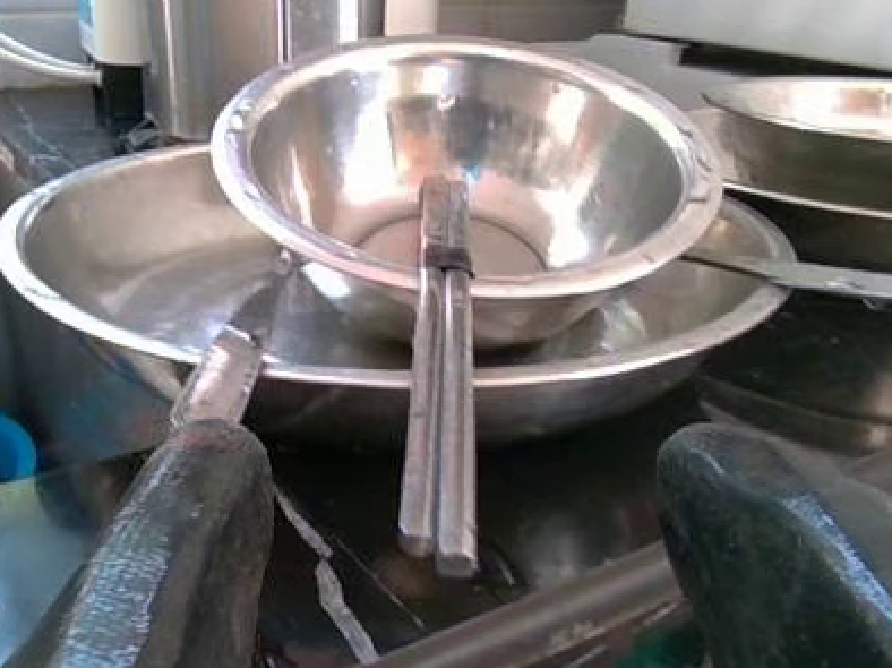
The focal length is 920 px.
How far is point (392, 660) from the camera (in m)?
0.148
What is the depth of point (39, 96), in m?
0.535
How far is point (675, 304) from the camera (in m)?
0.219
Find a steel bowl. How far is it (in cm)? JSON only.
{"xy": [589, 173], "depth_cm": 24.5}
